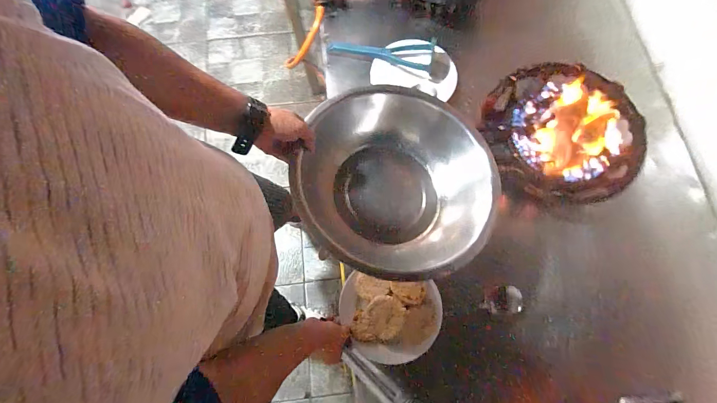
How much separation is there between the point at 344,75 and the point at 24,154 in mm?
749

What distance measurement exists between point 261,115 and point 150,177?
0.245 meters

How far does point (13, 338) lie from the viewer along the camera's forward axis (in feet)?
0.470

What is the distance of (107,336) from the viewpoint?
0.176 meters

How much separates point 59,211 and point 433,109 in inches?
20.70

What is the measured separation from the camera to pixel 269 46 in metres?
1.525

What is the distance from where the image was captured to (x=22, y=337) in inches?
5.74

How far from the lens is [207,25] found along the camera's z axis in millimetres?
1572

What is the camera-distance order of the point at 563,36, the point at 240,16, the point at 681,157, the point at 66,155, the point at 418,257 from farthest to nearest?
the point at 240,16 > the point at 563,36 > the point at 681,157 > the point at 418,257 > the point at 66,155

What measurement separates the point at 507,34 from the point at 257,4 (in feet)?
3.956

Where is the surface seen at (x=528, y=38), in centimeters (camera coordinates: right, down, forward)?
(48.9, -46.8, 93.1)

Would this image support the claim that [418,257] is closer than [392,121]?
Yes

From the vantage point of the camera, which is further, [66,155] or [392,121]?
[392,121]

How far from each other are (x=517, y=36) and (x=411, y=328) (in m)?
0.877

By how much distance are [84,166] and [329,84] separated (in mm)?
734

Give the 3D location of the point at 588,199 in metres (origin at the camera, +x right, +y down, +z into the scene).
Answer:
(0.452, -0.004, 0.635)

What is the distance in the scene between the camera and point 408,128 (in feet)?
1.945

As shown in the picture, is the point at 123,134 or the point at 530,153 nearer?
the point at 123,134

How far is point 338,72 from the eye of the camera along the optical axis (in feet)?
2.722

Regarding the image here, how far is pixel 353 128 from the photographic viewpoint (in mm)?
582

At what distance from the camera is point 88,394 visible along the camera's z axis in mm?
164

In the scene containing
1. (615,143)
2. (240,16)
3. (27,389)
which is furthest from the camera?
(240,16)

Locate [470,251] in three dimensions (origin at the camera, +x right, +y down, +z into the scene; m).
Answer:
(0.167, 0.075, 0.483)
